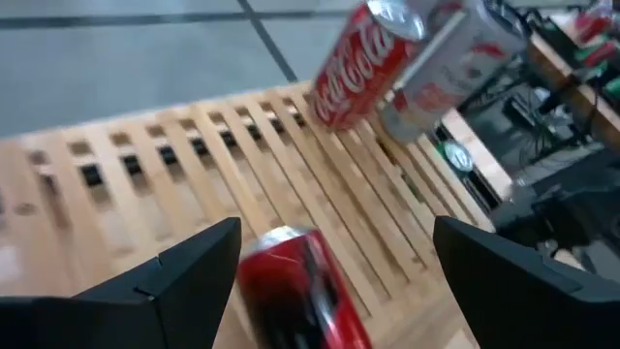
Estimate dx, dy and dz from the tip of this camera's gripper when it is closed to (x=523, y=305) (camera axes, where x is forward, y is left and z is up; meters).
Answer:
(-0.042, -0.036, -0.009)

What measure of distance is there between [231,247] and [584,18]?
6.346 ft

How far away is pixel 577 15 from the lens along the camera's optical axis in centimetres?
146.5

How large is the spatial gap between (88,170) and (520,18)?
37.4 centimetres

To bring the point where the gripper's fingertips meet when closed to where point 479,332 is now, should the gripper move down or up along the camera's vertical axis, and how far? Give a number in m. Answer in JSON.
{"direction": "down", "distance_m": 0.023}

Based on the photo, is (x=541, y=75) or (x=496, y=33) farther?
(x=541, y=75)

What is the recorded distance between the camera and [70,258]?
0.19 meters

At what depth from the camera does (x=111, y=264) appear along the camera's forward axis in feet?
0.66

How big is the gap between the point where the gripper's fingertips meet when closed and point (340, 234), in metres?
0.18

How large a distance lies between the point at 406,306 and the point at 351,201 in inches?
4.20

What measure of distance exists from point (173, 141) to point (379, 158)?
0.21m

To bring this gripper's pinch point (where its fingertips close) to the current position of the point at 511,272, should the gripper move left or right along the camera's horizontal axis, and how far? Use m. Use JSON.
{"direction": "right", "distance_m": 0.035}

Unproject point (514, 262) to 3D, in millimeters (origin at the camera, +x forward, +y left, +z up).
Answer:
(70, -46, -19)

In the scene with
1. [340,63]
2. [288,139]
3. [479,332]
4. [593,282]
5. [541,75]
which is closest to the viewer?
[593,282]

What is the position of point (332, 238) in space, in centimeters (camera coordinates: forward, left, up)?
(27.5, -1.8, -5.4)

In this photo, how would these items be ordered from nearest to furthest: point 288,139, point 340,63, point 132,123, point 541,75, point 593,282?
point 593,282 → point 132,123 → point 340,63 → point 288,139 → point 541,75

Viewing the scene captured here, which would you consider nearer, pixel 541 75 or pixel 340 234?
pixel 340 234

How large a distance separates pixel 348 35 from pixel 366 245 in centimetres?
18.9

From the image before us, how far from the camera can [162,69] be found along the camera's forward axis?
1519mm

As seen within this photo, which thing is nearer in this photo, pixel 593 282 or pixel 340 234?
pixel 593 282

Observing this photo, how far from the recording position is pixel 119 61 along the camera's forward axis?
144.7 cm

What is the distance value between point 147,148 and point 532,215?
0.62m

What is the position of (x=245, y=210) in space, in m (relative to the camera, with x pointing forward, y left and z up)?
(0.255, 0.054, -0.027)

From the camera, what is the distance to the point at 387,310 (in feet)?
0.86

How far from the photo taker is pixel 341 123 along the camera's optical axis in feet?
1.10

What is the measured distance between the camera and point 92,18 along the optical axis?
4.933ft

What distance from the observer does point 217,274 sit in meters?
0.09
